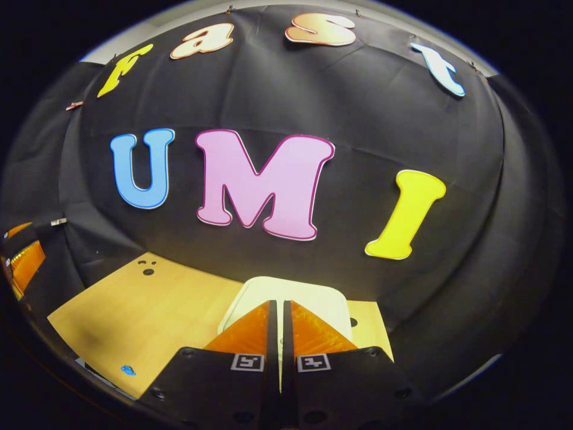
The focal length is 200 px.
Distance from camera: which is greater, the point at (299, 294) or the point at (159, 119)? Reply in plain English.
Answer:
the point at (159, 119)
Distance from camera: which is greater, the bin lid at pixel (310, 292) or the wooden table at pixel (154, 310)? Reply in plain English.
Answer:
the wooden table
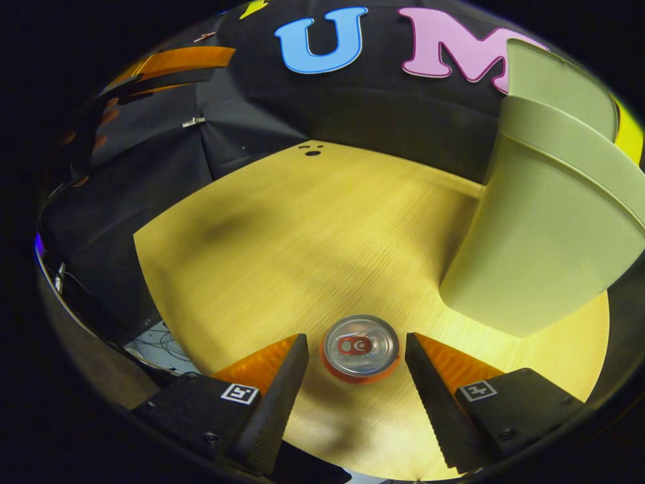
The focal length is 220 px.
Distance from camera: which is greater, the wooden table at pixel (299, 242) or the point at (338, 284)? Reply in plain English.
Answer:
the wooden table at pixel (299, 242)
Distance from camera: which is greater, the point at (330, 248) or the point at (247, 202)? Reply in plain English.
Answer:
the point at (247, 202)
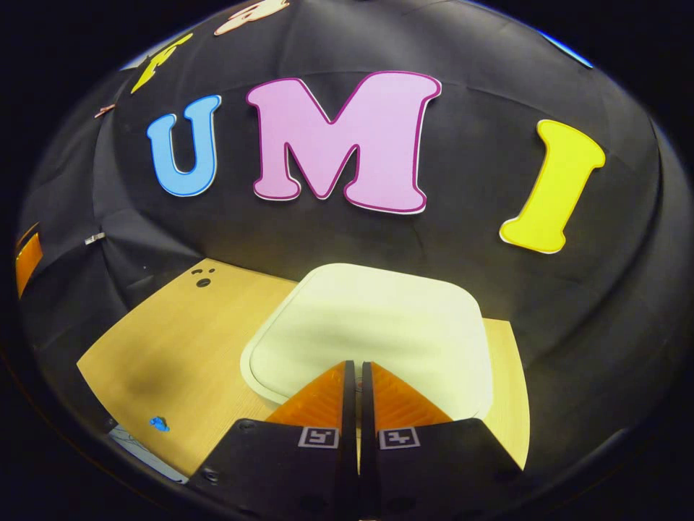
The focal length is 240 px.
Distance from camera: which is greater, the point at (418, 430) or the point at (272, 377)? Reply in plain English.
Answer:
the point at (272, 377)
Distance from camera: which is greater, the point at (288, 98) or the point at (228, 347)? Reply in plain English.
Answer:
the point at (228, 347)
